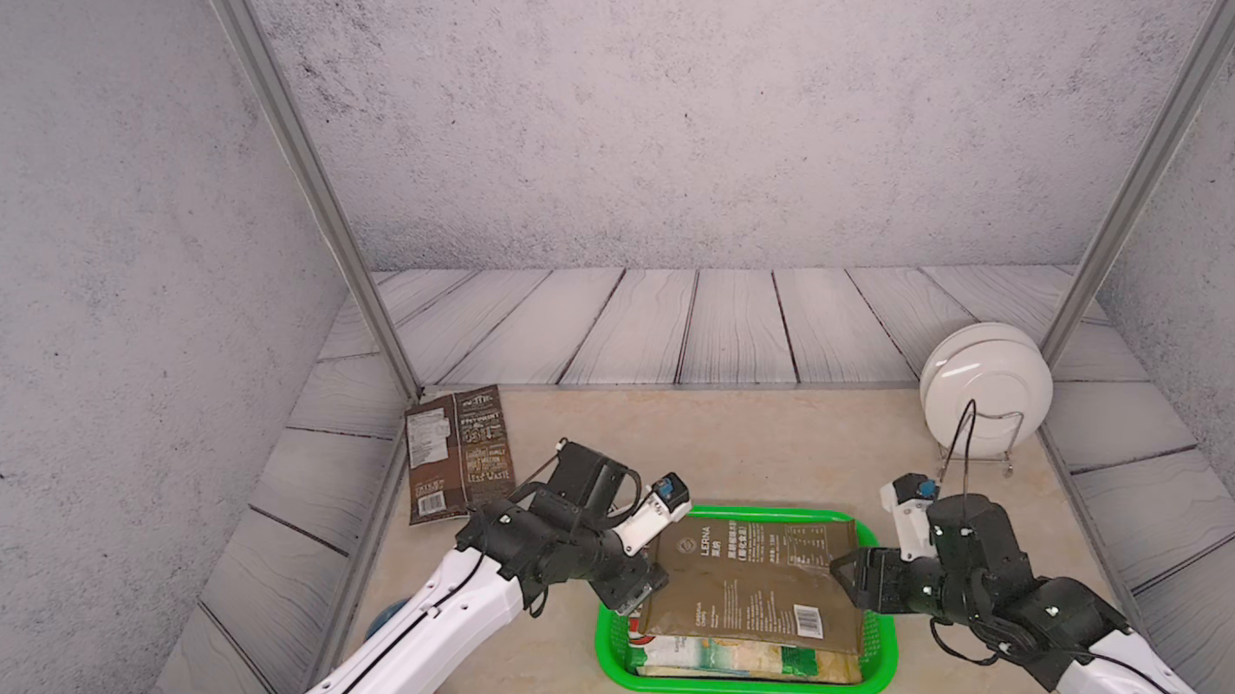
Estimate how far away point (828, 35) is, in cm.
82.3
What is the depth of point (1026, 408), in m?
1.030
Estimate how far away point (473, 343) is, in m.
1.198
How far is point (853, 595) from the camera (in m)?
0.689
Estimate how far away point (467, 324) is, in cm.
116.7
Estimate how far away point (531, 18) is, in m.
0.811
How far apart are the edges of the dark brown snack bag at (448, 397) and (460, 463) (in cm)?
15.6
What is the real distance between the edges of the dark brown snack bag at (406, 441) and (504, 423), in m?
0.168
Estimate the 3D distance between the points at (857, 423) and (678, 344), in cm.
35.6
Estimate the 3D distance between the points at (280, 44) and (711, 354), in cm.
76.2
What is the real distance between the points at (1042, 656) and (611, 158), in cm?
81.2
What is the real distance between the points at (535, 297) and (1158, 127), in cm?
95.1
